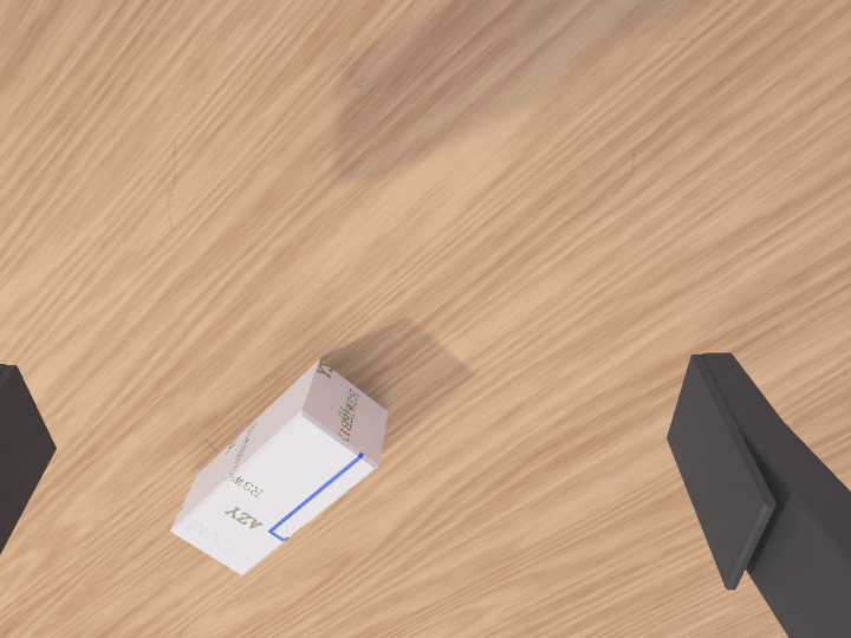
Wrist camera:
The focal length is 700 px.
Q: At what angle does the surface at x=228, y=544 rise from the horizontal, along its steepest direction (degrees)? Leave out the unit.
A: 0
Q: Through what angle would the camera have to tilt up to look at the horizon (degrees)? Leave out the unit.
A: 60
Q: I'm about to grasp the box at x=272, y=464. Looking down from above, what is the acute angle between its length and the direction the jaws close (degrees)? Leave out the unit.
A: 47
